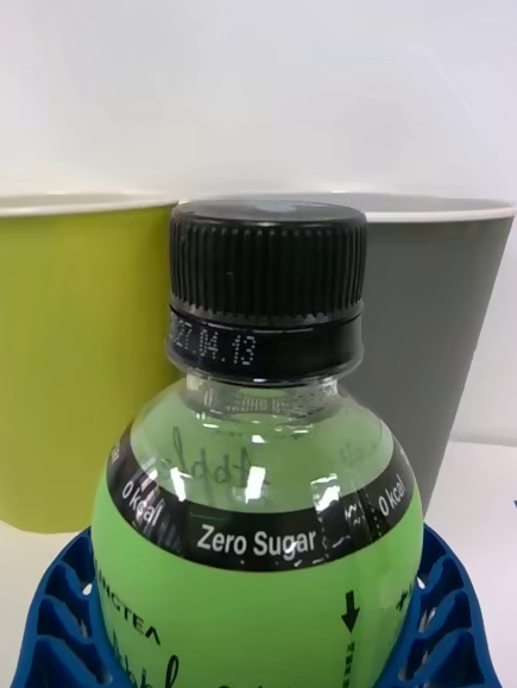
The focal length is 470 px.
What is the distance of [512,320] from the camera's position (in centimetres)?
41.1

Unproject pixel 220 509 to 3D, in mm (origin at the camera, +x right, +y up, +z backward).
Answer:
(-6, -28, -77)

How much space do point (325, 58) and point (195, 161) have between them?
0.421ft

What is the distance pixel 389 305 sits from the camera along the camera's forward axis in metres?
0.227

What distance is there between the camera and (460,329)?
0.253 meters

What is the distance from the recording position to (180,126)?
391mm

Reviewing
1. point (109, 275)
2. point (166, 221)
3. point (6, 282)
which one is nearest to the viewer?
point (6, 282)

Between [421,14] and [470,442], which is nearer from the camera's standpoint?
[421,14]

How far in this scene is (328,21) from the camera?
353mm

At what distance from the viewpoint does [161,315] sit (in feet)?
1.040

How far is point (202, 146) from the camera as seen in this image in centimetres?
39.5

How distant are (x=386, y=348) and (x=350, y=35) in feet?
0.858

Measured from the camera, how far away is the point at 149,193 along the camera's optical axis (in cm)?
41.4

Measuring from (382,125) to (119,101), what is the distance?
216 mm

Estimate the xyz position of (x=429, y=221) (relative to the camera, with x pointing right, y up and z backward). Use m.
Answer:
(0.075, 0.054, -0.207)

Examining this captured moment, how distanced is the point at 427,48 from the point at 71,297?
1.029ft

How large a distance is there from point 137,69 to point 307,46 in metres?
0.137

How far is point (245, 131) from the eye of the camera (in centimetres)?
38.6

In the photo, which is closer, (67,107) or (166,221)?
(166,221)

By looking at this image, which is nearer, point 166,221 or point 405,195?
point 166,221

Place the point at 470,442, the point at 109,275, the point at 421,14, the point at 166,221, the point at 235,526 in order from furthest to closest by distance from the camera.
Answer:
the point at 470,442, the point at 421,14, the point at 166,221, the point at 109,275, the point at 235,526

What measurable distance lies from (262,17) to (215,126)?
8.5 centimetres

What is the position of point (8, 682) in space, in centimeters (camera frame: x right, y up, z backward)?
(-13.1, -17.7, -23.6)
